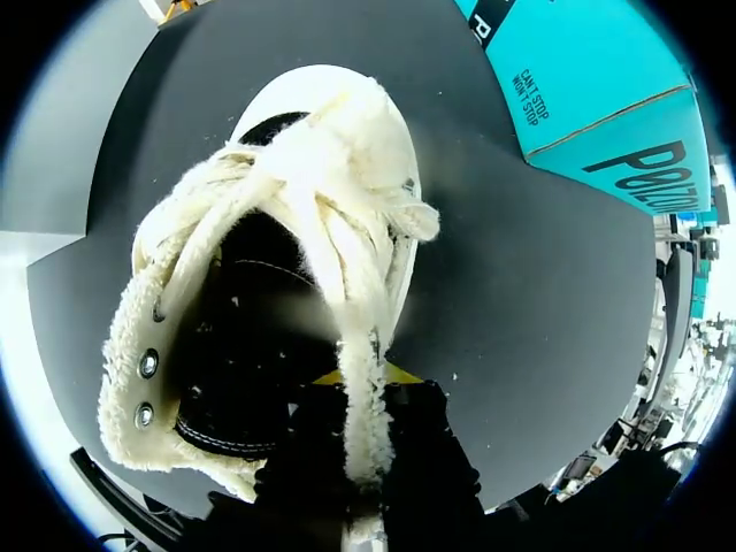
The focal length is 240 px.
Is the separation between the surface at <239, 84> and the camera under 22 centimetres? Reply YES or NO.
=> YES
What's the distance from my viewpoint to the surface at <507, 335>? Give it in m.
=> I'd say 0.147 metres.
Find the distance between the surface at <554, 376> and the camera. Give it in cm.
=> Around 15.8 centimetres.
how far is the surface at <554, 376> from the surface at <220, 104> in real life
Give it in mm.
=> Around 351 millimetres.
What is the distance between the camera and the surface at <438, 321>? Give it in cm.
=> It's 14.0 centimetres away.
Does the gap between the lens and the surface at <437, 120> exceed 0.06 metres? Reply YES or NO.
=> YES
